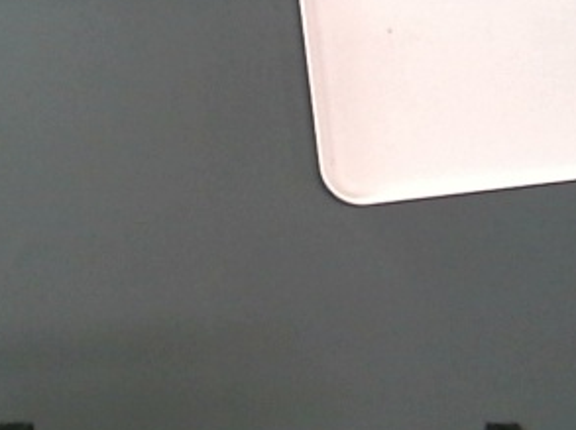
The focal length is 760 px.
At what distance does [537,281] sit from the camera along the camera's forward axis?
0.617m

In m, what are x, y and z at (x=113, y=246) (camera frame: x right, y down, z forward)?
(-0.142, 0.025, 0.622)

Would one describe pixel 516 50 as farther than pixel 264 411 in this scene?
No

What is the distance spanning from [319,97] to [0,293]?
0.308 m

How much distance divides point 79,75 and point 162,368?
0.249 meters

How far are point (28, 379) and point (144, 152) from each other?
0.218 m

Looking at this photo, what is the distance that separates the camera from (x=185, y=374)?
63.9cm

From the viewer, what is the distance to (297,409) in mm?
641

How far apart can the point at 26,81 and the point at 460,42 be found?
34.4cm

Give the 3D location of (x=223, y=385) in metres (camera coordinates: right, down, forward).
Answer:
(-0.054, 0.142, 0.640)

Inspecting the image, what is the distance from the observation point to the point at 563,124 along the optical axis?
59.5 cm

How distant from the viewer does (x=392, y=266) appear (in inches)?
24.33

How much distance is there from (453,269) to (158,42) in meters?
0.298

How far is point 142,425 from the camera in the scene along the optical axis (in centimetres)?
64.8

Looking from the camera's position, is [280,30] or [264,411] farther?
[264,411]

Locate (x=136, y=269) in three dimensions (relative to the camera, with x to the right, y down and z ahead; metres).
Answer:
(-0.123, 0.044, 0.625)

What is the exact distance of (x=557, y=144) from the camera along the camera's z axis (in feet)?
1.960

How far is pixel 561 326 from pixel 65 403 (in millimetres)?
417

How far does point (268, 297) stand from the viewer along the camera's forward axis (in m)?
0.626

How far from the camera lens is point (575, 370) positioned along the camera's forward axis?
63.0cm
